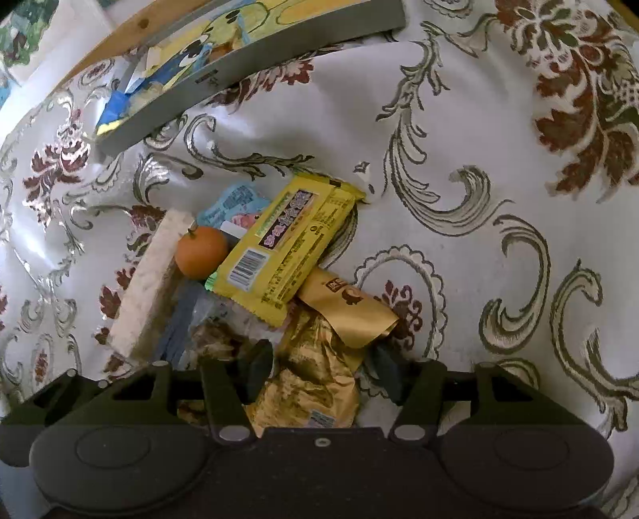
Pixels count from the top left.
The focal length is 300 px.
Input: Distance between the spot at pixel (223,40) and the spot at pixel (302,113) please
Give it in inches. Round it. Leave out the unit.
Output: 9
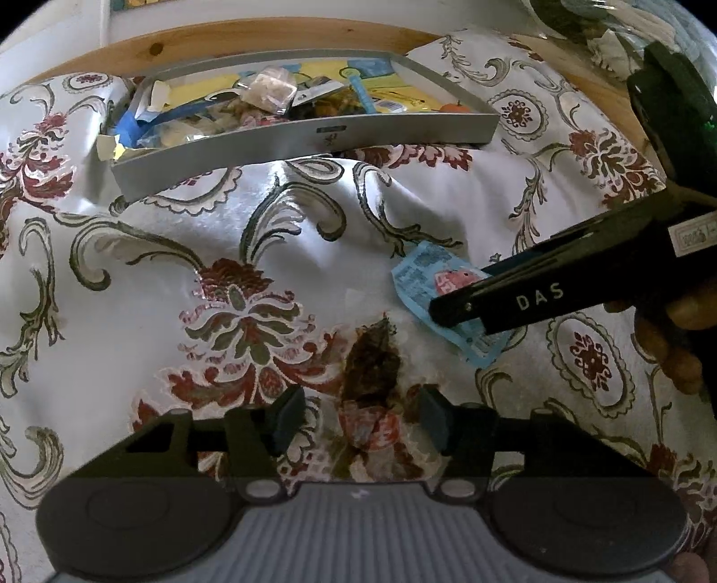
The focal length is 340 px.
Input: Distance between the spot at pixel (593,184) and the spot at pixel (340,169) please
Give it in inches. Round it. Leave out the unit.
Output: 10
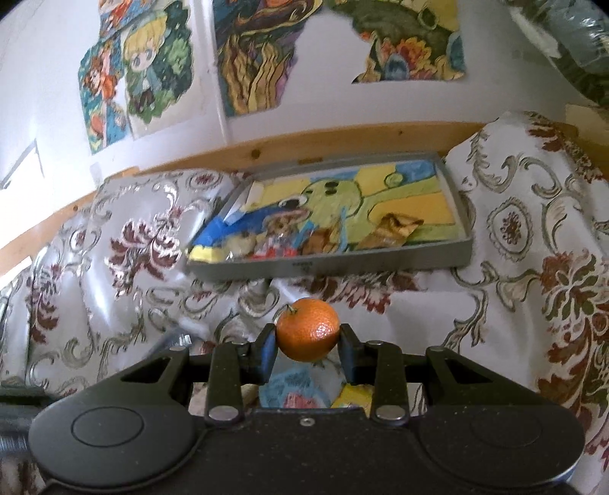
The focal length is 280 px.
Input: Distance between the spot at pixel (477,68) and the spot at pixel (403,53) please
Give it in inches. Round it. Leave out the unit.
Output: 6
